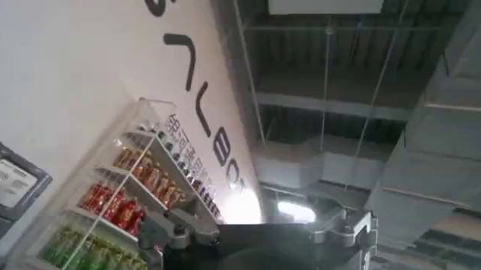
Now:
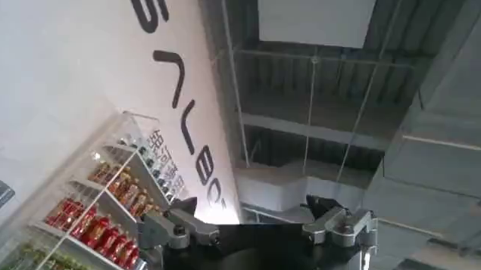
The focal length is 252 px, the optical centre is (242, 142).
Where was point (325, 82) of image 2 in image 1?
[340, 53]
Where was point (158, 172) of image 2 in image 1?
[178, 155]
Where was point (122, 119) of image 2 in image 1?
[139, 105]
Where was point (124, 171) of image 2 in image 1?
[146, 156]
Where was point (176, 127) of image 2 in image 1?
[192, 110]
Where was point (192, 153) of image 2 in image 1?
[208, 135]
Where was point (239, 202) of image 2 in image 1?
[258, 181]
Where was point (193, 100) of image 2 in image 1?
[206, 81]
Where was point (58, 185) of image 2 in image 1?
[87, 172]
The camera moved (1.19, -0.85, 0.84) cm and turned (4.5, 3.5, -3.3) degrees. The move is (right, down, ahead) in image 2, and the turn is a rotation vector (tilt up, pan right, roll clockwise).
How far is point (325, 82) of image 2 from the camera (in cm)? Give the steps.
Match in image 1: (340, 53)
Lens distortion: small
Corrected for the turn = (340, 53) rotated by (-4.5, -3.5, 3.3) degrees = (325, 81)
Parallax in y = 81 - 82 = -1 px, too small to triangulate
Estimated depth ≈ 394.9 cm
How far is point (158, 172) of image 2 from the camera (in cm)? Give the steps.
Match in image 1: (178, 155)
Lens distortion: small
Corrected for the turn = (178, 155) rotated by (-4.5, -3.5, 3.3) degrees = (160, 171)
Parallax in x = 160 - 158 = 2 px, too small to triangulate
Estimated depth ≈ 211.3 cm
